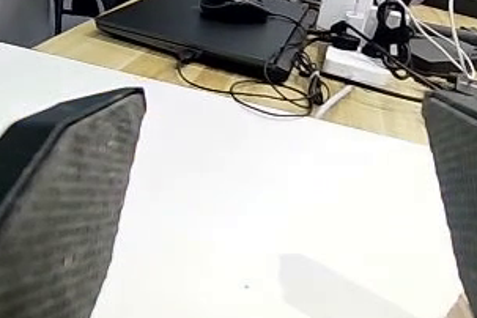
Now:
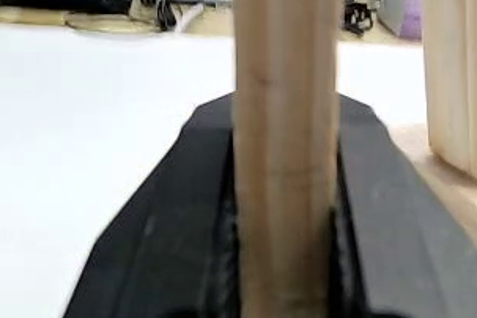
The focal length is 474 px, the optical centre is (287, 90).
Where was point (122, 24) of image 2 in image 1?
[275, 95]
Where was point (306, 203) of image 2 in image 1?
moved
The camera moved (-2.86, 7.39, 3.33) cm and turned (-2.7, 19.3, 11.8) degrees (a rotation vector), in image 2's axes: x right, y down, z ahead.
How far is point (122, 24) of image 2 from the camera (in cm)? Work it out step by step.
Same point in image 1: (275, 95)
Lens distortion: small
Without the rotation = (275, 95) rotated by (2.7, -19.3, -11.8) degrees = (108, 92)
Parallax in y = 92 − 24 = 68 px
Pixels from centre = 92 − 90 = 2 px
Depth = (focal length × move down − pixels from centre × move ahead) ÷ parallax = (474 × 7.39 − 2 × 3.33) ÷ 68 = (3502.86 − 6.66) ÷ 68 = 3496.2 ÷ 68 = 51.4 cm
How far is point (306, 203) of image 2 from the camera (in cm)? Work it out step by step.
Same point in image 1: it moved, so can't triangulate
Estimated depth ≈ 6.0 cm
